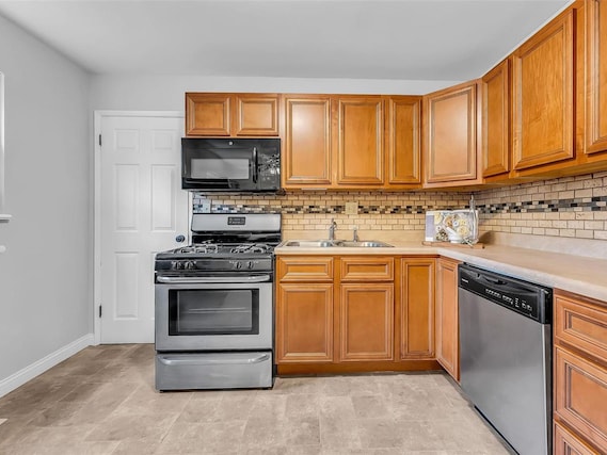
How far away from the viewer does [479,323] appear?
5.73 feet

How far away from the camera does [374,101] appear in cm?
257

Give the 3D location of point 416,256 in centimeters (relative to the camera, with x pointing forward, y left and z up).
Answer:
(231, -81, -21)

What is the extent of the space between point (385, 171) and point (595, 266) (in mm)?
1492

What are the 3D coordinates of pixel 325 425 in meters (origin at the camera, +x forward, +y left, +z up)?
(1.79, -0.12, -1.09)

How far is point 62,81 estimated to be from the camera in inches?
107

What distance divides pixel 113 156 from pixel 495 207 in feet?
11.0

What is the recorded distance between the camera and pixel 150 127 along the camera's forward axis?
3.03m

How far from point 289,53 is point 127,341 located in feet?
9.39

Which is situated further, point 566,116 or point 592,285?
point 566,116

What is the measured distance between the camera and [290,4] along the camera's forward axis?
197 centimetres

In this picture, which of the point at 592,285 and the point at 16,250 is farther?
the point at 16,250

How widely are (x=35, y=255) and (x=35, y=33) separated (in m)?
1.58

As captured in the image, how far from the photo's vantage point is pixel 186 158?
257 centimetres

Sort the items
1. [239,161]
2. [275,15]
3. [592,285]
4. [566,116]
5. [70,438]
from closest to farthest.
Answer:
[592,285]
[566,116]
[70,438]
[275,15]
[239,161]

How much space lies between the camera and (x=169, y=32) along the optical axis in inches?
91.0

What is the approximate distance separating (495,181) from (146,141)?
2891 mm

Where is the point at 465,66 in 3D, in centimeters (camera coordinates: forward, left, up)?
(272, -138, 137)

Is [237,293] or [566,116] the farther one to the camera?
[237,293]

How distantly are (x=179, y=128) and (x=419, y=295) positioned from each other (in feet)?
8.25

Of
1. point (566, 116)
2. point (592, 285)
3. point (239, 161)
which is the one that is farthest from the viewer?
point (239, 161)

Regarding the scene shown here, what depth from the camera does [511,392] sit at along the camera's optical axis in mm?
1462

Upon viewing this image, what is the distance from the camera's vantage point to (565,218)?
75.1 inches
